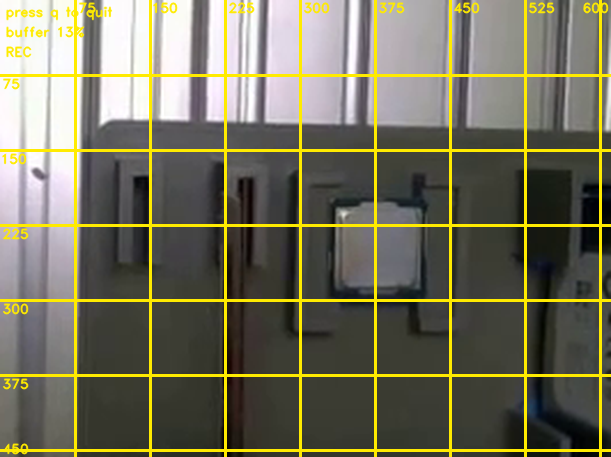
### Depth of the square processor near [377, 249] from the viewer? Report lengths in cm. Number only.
33.5

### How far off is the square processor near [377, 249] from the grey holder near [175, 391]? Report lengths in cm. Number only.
9.0

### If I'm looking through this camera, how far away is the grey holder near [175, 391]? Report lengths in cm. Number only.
33.2

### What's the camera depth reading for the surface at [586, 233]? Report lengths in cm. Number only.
33.5

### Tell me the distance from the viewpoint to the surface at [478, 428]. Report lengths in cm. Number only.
36.2

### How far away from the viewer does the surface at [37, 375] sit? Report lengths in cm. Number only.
32.4

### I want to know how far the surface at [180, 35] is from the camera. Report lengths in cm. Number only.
33.0

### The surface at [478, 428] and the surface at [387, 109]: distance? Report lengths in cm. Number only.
12.7

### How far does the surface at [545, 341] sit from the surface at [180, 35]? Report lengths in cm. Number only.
18.1

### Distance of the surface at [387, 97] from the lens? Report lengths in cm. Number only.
35.0

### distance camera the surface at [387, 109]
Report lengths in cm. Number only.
35.0

